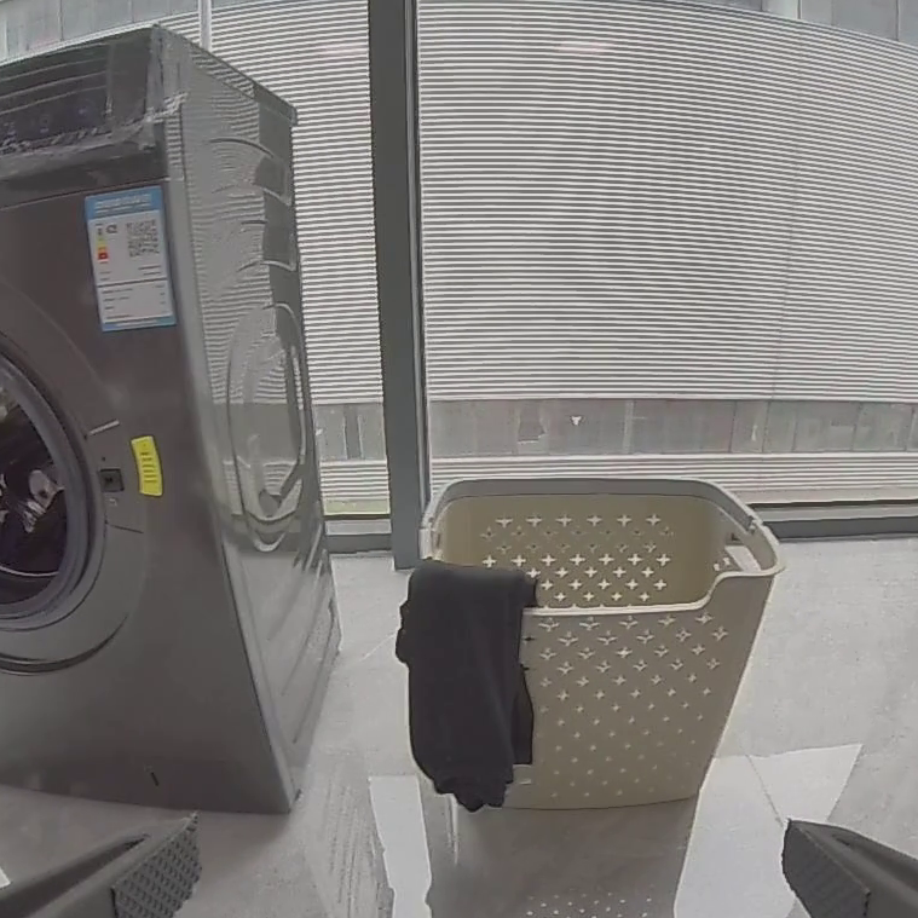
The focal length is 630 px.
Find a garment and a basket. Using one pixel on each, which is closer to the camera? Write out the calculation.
Garment: pixel (461, 619), depth: about 57.2 cm
Basket: pixel (654, 573), depth: about 85.0 cm
Compare the depths: 57.2 < 85.0
Answer: garment
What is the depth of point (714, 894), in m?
0.613
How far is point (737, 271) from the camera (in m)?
1.195
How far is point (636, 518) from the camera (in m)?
0.822
